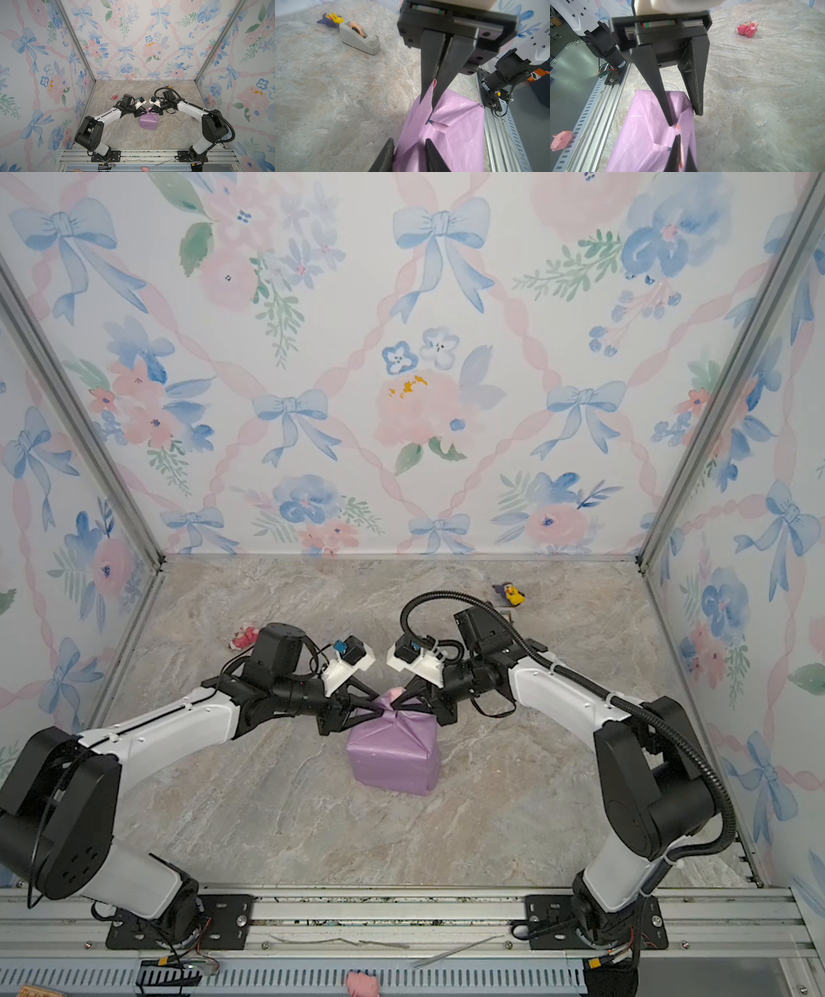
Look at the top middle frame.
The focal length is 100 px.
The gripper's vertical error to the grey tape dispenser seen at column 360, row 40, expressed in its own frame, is 0.077m up.
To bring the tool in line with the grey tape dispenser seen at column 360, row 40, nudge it left.
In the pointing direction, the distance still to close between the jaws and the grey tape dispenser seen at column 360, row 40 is 0.271m.
